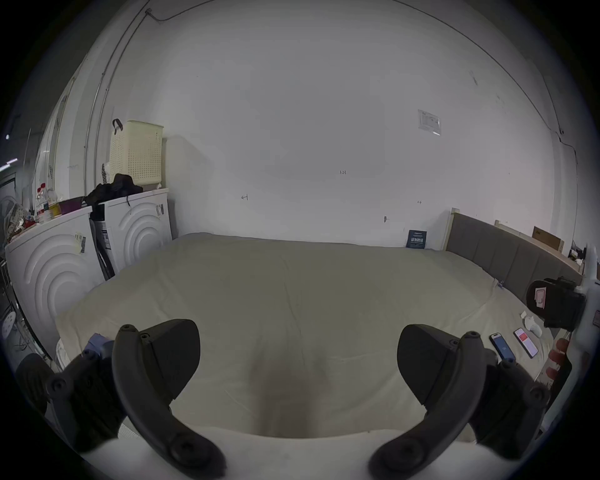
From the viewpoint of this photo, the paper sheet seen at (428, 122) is 90.5 cm away.
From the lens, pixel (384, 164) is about 104.9 cm away.
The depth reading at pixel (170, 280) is 58.1 cm.
